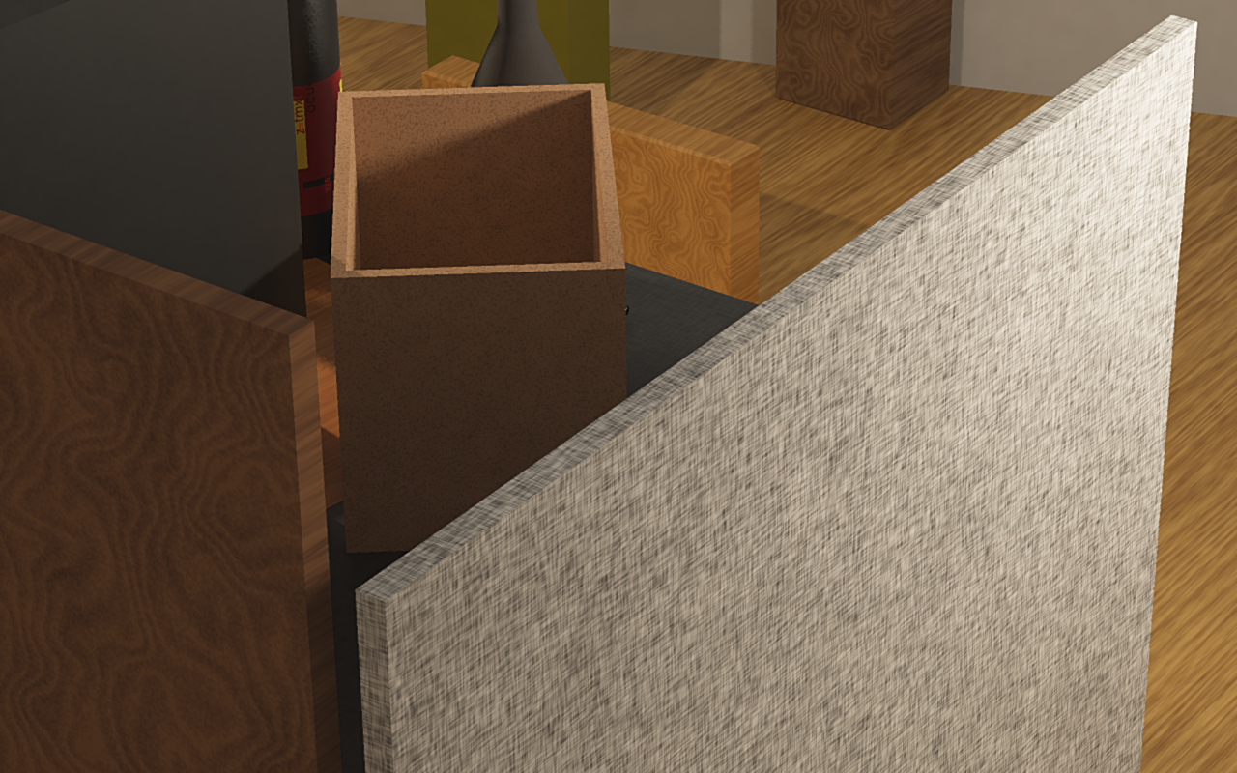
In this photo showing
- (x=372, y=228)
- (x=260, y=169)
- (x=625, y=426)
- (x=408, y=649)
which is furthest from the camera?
(x=372, y=228)

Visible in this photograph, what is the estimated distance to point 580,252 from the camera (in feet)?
8.916

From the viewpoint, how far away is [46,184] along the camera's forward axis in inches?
87.97

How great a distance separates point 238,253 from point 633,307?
49.8cm

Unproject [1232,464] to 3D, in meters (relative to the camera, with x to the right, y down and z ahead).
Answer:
(0.710, 0.090, 4.081)

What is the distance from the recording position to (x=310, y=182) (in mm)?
2859

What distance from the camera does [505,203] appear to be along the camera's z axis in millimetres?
2694

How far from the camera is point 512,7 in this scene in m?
2.690

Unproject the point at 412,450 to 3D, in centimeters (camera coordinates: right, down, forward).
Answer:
(-14.4, 4.5, 246.1)

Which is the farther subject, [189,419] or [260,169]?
[260,169]

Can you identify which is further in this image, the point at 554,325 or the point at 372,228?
the point at 372,228

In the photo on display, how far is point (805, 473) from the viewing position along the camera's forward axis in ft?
7.176

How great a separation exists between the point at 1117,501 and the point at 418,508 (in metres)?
0.523

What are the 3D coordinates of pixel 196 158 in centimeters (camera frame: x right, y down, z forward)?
(-27.9, -15.1, 233.5)

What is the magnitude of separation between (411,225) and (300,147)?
186 millimetres

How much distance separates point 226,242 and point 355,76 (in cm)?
268.2

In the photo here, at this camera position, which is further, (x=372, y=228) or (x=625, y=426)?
(x=372, y=228)

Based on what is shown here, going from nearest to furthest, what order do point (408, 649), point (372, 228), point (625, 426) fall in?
point (408, 649) < point (625, 426) < point (372, 228)

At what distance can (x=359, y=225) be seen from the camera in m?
2.697

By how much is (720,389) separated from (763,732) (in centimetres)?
27.9

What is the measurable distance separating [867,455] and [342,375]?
0.395 metres

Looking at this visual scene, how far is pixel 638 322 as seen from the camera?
2.793 metres

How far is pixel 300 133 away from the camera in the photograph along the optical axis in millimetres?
2835
